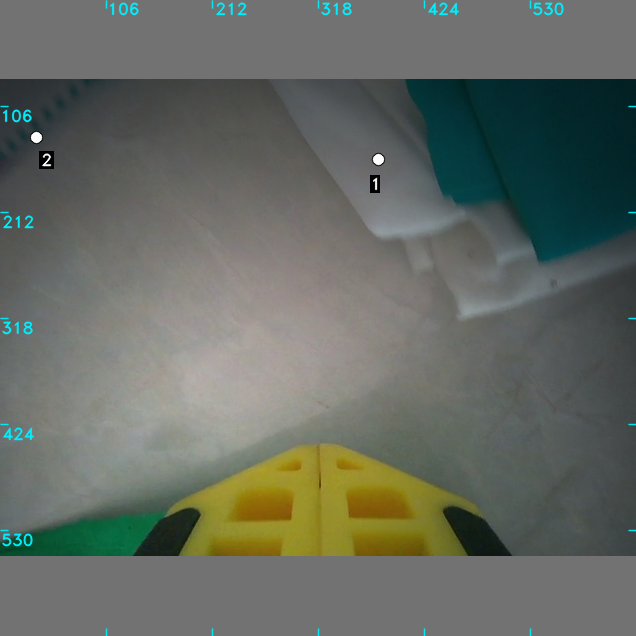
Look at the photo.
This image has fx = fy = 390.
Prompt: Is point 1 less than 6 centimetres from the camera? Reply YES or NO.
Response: NO

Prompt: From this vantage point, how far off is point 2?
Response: 23.9 centimetres

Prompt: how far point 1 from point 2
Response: 23.0 centimetres

